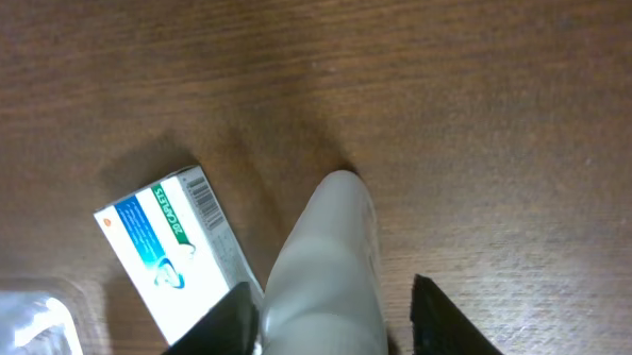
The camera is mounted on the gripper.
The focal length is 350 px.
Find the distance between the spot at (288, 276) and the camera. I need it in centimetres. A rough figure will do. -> roughly 9 centimetres
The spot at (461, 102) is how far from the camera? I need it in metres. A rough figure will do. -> roughly 0.16 metres
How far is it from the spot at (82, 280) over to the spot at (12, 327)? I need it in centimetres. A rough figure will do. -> roughly 4 centimetres
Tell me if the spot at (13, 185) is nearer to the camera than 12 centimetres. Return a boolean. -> false
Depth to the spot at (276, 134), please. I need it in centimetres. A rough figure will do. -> roughly 17 centimetres
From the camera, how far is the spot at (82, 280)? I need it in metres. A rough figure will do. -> roughly 0.21 metres
